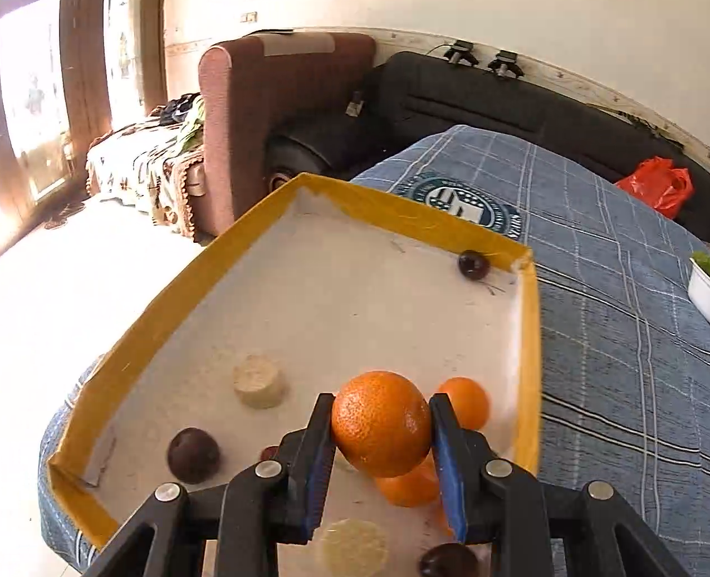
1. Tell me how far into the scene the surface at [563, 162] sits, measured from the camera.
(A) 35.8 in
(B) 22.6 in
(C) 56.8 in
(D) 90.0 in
B
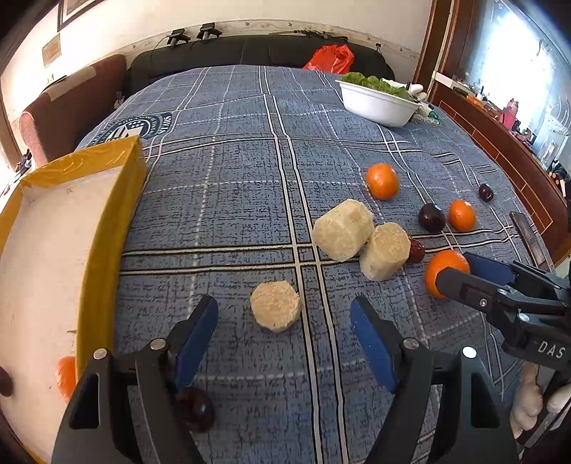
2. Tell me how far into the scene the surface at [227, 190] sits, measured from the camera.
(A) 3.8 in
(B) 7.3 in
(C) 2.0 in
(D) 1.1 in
B
